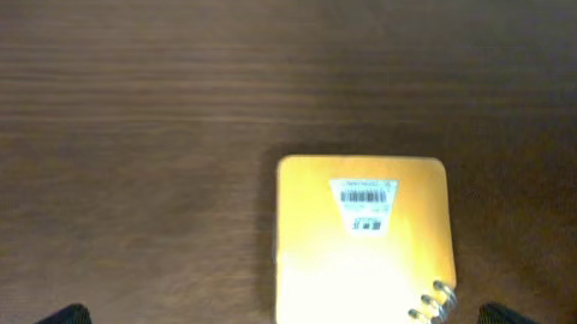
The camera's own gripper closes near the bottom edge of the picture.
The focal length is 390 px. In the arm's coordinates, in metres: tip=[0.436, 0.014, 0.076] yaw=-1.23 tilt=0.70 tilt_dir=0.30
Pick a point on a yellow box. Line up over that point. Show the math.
Yellow box: at (362, 244)
Going straight down, the gripper lands at: (279, 306)
Error right in the image ≈ 0.036 m
Error up in the image ≈ 0.027 m
Image right, in the arm's axes = (cos(yaw), sin(yaw)) = (cos(-1.23), sin(-1.23)) = (0.334, -0.942)
Image up, in the arm's axes = (-sin(yaw), cos(yaw)) = (0.942, 0.334)
Move = error right × image right + error up × image up = 0.036 × (0.334, -0.942) + 0.027 × (0.942, 0.334) = (0.037, -0.025) m
Goal = tip + move = (0.436, 0.014) + (0.037, -0.025) = (0.473, -0.011) m
Distance to move = √(0.037² + (-0.025)²) = 0.045 m
Lined up to begin with (within 0.02 m)? 0.045 ≥ 0.02, so no
